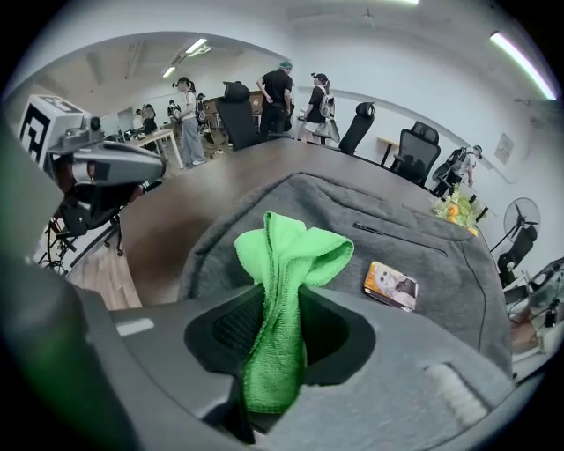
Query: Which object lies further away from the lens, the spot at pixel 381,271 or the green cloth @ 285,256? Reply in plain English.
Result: Depth comparison of the spot at pixel 381,271 and the green cloth @ 285,256: the farther is the spot at pixel 381,271.
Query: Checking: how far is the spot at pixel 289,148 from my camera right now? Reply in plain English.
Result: The z-distance from the camera to the spot at pixel 289,148 is 54.5 cm.
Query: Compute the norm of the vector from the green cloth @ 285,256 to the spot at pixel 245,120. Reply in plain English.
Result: The distance separating the green cloth @ 285,256 and the spot at pixel 245,120 is roughly 136.4 cm.
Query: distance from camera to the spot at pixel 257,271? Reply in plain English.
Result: Judging by eye, the spot at pixel 257,271 is 10.4 cm from the camera.
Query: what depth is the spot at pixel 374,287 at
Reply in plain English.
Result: From the viewpoint of this photo, the spot at pixel 374,287 is 11.9 cm away.
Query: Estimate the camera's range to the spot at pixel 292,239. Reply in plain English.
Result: The camera sees the spot at pixel 292,239 at a depth of 11.0 cm.
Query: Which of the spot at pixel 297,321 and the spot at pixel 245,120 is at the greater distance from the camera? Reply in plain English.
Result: Looking at the spot at pixel 297,321 and the spot at pixel 245,120, the one further back is the spot at pixel 245,120.
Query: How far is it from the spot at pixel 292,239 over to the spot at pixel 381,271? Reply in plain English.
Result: distance from the spot at pixel 292,239 to the spot at pixel 381,271 is roughly 11.8 cm
